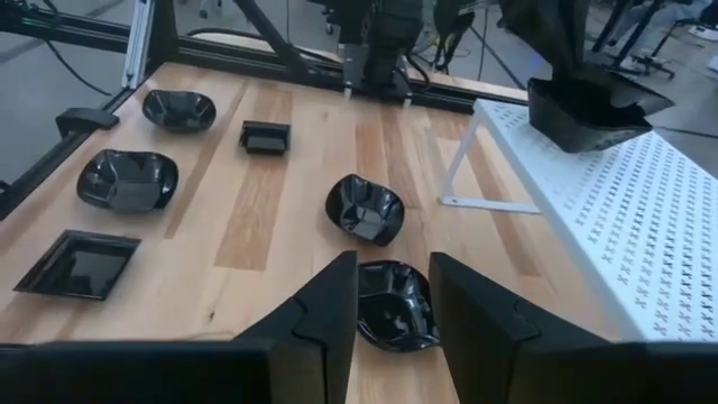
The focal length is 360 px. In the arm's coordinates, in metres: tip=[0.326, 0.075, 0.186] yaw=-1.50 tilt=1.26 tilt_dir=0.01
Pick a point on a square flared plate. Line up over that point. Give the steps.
Square flared plate: at (81, 265)
Where the gripper would land: below the picture
Gap right in the picture ≈ -0.210 m
Gap up in the picture ≈ 0.125 m
Picture right, in the arm's axes = (cos(yaw), sin(yaw)) = (cos(-1.50), sin(-1.50)) = (0.071, -0.997)
Picture up, in the arm's axes = (-sin(yaw), cos(yaw)) = (0.997, 0.071)
Move = gap right · picture right + gap up · picture up = -0.210 · (0.071, -0.997) + 0.125 · (0.997, 0.071) = (0.110, 0.218) m
Goal = tip + move = (0.326, 0.075) + (0.110, 0.218) = (0.436, 0.293) m
Distance to move = √(0.110² + 0.218²) = 0.244 m
Lined up before the move (within 0.02 m)? 0.244 ≥ 0.02, so no
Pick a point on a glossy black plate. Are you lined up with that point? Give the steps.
Glossy black plate: at (397, 324)
Where the gripper would land: below the picture
Gap right in the picture ≈ 0.053 m
Gap up in the picture ≈ 0.095 m
Picture right, in the arm's axes = (cos(yaw), sin(yaw)) = (cos(-1.50), sin(-1.50)) = (0.071, -0.997)
Picture up, in the arm's axes = (-sin(yaw), cos(yaw)) = (0.997, 0.071)
Move = gap right · picture right + gap up · picture up = 0.053 · (0.071, -0.997) + 0.095 · (0.997, 0.071) = (0.098, -0.046) m
Goal = tip + move = (0.326, 0.075) + (0.098, -0.046) = (0.424, 0.029) m
Distance to move = √(0.098² + (-0.046)²) = 0.108 m
Lined up (within 0.02 m)? 0.108 ≥ 0.02, so no
